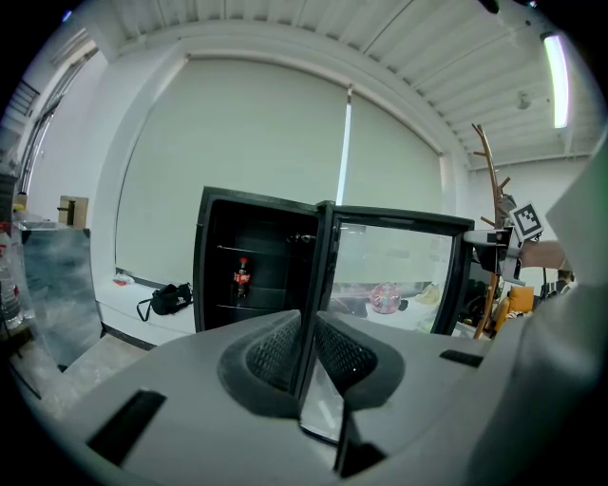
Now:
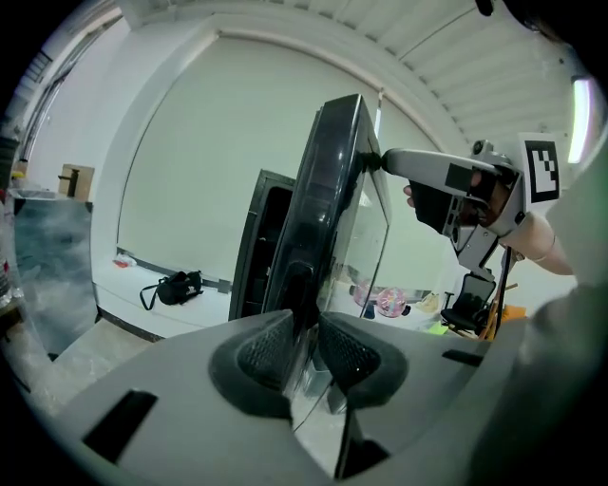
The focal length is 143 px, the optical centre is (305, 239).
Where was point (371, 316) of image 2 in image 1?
[364, 314]
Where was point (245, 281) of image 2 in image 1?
[202, 288]
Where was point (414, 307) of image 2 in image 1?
[413, 300]
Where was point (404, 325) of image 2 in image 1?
[401, 322]
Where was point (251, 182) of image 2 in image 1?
hidden
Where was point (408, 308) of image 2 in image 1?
[404, 302]
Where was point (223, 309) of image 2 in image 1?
hidden
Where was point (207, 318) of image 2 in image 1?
hidden
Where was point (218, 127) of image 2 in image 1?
[193, 149]
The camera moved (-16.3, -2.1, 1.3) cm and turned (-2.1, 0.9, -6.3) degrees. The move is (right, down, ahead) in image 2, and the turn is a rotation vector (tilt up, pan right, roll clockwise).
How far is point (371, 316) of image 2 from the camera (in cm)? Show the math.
Same point in image 1: (364, 314)
Lens distortion: too large to triangulate
Depth ≈ 102.1 cm
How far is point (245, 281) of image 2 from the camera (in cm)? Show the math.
Same point in image 1: (202, 288)
Lens distortion: too large to triangulate
Depth ≈ 33.2 cm
